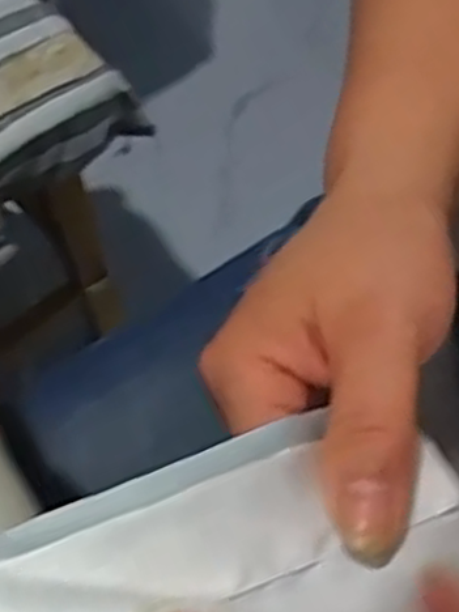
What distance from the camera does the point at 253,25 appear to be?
4.475 feet

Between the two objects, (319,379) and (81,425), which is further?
(81,425)

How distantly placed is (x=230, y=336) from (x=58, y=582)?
8.3cm

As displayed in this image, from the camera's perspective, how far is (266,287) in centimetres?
25.9

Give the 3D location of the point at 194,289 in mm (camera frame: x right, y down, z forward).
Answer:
(-20, -9, 484)

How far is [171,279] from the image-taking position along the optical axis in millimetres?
1202

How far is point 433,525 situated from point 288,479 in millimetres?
41

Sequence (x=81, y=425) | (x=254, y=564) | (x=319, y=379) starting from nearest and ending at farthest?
(x=254, y=564) → (x=319, y=379) → (x=81, y=425)

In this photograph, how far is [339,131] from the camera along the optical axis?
0.32 m

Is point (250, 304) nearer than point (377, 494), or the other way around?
point (377, 494)

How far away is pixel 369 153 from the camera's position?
0.29 m

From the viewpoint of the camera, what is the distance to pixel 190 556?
221mm

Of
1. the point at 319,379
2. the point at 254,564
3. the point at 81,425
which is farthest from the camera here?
the point at 81,425

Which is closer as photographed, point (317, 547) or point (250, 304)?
point (317, 547)

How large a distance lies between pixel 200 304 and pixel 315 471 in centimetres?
23.4

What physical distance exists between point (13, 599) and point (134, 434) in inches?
8.10

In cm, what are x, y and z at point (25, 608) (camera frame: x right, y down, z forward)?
(-4.8, 7.2, 20.7)

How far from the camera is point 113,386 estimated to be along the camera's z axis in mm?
434

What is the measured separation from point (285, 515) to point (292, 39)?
3.980ft

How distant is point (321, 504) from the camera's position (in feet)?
0.76

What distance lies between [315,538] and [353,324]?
0.182 ft

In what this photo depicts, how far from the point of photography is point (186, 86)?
50.03 inches

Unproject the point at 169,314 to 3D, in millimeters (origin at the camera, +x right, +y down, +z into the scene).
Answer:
(-32, 4, 460)
